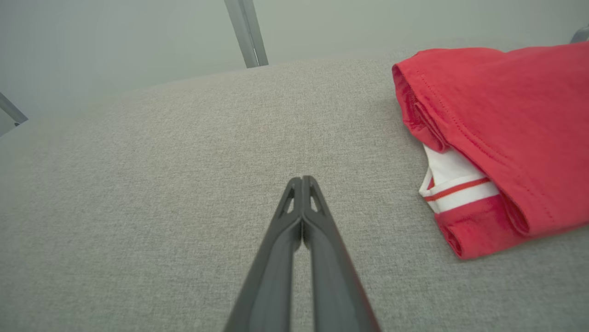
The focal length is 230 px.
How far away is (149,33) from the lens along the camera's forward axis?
2.193 feet

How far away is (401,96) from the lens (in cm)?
20.8

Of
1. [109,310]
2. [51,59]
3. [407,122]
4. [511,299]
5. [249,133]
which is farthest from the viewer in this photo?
[51,59]

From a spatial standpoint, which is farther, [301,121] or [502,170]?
[301,121]

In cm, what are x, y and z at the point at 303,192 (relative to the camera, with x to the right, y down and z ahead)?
(0.4, 1.1, 9.1)

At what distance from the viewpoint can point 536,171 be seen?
120 millimetres

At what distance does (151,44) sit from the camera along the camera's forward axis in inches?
27.08

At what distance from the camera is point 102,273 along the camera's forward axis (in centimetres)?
16.7

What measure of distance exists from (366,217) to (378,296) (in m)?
0.049

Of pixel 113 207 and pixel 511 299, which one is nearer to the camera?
pixel 511 299

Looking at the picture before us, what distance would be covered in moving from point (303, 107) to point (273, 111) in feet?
0.115

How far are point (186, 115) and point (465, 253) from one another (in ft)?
1.028

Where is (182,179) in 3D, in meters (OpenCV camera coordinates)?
(-0.104, 0.014, 0.212)

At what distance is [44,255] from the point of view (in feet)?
0.611

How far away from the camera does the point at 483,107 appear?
0.507 feet

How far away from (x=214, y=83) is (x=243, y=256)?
0.306 meters

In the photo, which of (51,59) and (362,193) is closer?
(362,193)

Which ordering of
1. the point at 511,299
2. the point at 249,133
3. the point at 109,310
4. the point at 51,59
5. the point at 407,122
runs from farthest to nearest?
the point at 51,59
the point at 249,133
the point at 407,122
the point at 109,310
the point at 511,299

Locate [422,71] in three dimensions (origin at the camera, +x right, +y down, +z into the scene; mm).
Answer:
(107, -78, 187)

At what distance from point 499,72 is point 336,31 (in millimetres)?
583

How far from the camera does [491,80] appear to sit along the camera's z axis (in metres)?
0.164

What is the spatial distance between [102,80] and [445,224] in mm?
1041

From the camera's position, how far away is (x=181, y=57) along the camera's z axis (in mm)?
716
